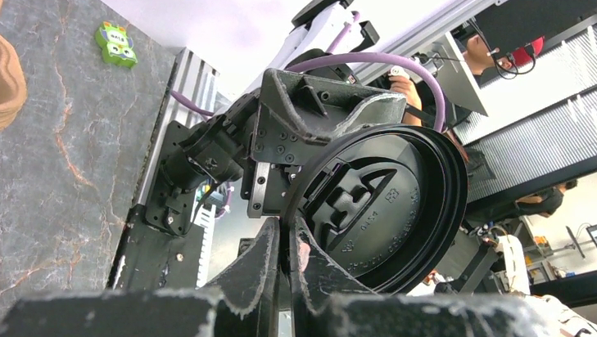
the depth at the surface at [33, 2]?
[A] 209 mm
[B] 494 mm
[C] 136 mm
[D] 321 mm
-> B
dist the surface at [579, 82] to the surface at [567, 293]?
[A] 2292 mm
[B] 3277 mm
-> A
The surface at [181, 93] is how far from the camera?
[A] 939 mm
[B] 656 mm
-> B
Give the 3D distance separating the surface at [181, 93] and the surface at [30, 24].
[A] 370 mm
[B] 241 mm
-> B
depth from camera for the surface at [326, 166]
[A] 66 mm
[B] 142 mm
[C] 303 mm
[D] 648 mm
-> B
